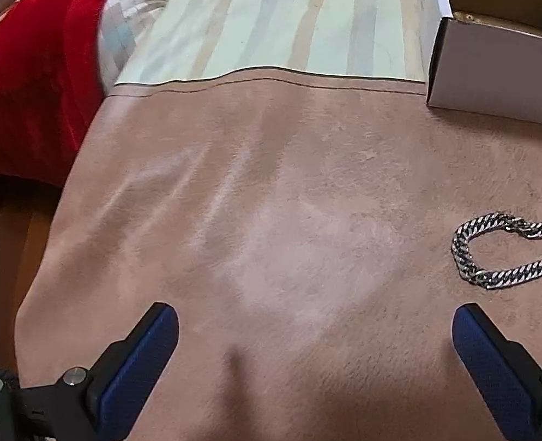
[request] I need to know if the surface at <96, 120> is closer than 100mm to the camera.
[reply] No.
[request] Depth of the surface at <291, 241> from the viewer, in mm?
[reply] 168mm.
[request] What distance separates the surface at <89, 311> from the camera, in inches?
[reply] 7.1in.
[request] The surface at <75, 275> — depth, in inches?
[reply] 7.3in.
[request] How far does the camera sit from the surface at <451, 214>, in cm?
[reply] 15.3cm.
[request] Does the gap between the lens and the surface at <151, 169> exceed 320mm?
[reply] No.
